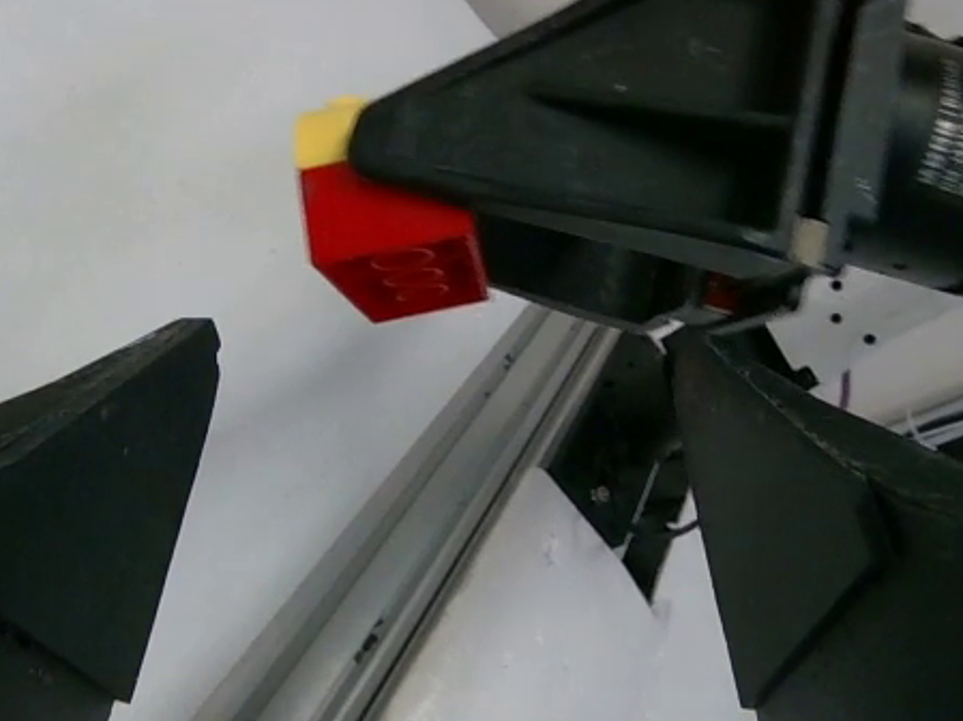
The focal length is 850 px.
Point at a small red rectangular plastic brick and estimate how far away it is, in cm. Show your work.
Pixel: (395, 249)
Edges: (312, 251), (473, 221)
Size in pixels = sqrt((473 - 312)^2 + (251 - 221)^2) = 164 px
True size: about 3.1 cm
Depth = focal length * true size / size in pixels = 850 * 3.1 / 164 = 16.1 cm
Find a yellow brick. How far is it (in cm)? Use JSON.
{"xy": [324, 131], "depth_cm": 16.7}
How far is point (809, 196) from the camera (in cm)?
15.4
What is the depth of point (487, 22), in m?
0.854
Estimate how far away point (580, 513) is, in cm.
53.4
